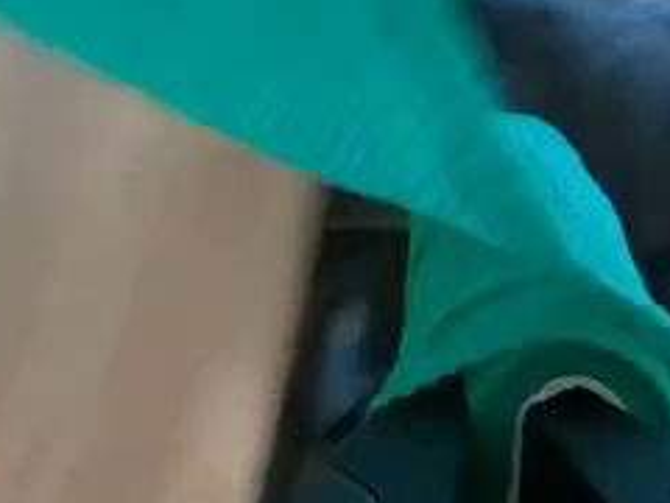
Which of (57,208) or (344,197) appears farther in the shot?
(344,197)

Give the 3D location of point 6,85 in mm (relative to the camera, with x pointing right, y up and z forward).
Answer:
(-76, 39, 213)

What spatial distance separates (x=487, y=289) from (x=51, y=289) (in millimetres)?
150

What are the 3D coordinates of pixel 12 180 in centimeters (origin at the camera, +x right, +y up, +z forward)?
(-7.5, 1.7, 21.3)

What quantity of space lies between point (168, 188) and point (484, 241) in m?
0.15

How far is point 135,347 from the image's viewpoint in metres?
0.23

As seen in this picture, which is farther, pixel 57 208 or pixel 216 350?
pixel 216 350

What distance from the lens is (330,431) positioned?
26.1cm

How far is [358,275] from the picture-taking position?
251 millimetres

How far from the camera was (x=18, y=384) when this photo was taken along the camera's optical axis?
213 millimetres

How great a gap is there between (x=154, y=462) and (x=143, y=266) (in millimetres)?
51

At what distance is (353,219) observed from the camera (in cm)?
25.2

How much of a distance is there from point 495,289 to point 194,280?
16.2 cm

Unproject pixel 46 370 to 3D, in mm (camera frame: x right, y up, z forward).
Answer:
(-68, -28, 218)

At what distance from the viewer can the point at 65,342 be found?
0.22 m

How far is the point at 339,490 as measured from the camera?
0.225 feet

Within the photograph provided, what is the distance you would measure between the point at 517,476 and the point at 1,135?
16.5 centimetres

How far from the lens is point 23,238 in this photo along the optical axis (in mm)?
215

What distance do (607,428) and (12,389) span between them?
0.17 m

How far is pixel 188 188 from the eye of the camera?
247 mm
